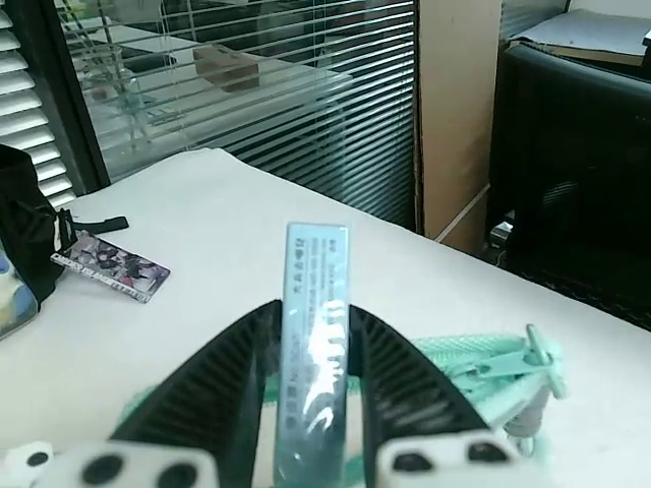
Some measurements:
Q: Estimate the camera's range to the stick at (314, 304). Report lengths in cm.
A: That's 12.6 centimetres.
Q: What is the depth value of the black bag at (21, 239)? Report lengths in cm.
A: Close to 39.8 centimetres.
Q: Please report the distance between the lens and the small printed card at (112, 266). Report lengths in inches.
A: It's 17.8 inches away.
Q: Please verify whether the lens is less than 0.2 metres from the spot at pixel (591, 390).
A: no
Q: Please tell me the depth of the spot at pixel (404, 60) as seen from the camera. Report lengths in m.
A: Depth: 1.050 metres.
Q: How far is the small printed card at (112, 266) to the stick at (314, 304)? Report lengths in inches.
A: About 15.4 inches, straight-line.
